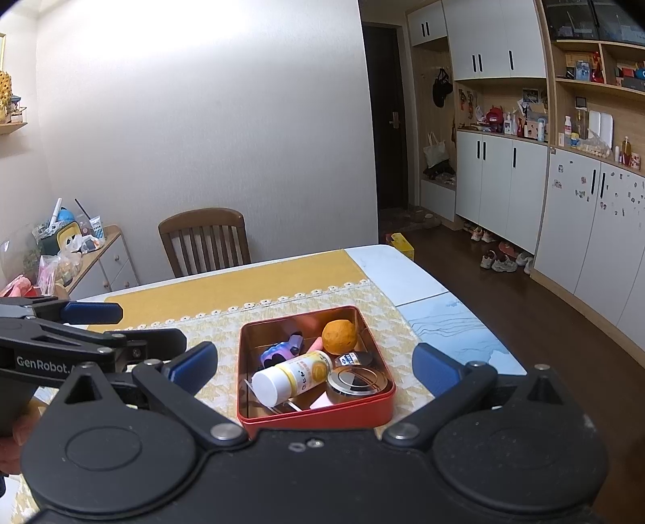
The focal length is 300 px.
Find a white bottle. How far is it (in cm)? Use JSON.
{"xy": [274, 384], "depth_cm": 31.4}
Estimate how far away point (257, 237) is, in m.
1.44
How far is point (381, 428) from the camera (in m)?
0.33
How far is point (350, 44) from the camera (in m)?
1.11
